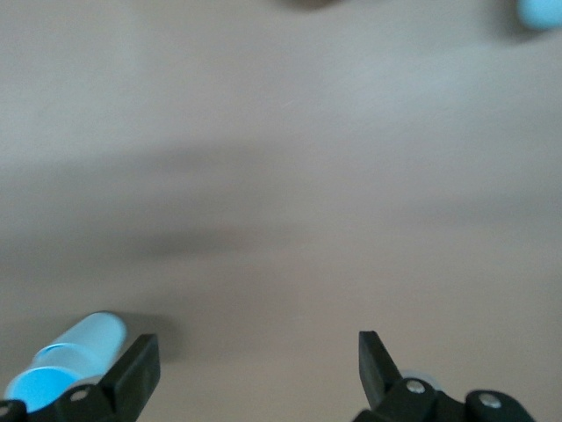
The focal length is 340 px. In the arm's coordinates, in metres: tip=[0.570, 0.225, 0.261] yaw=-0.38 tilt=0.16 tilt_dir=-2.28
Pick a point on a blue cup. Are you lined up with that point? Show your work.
Blue cup: at (84, 352)
Going straight down, the gripper lands at: (282, 204)
Offset right in the image ≈ -0.222 m
Offset up in the image ≈ -0.148 m
Image right, in the arm's axes = (cos(yaw), sin(yaw)) = (cos(-0.38), sin(-0.38)) = (0.929, -0.371)
Image up, in the arm's axes = (-sin(yaw), cos(yaw)) = (0.371, 0.929)
Move = offset right × image right + offset up × image up = -0.222 × (0.929, -0.371) + (-0.148) × (0.371, 0.929) = (-0.261, -0.055) m
New position = tip + move = (0.570, 0.225) + (-0.261, -0.055) = (0.309, 0.170) m
Length of the move = √((-0.261)² + (-0.055)²) = 0.267 m
Lined up (within 0.02 m)? 0.267 ≥ 0.02, so no
